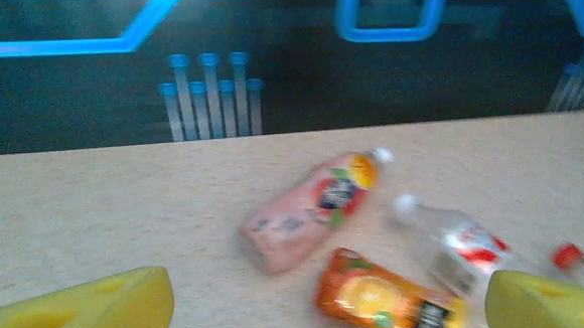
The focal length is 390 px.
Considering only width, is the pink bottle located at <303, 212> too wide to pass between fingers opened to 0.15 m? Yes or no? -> No
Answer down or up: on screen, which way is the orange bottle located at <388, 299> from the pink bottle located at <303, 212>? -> Down
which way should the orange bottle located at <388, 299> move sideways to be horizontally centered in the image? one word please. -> Left
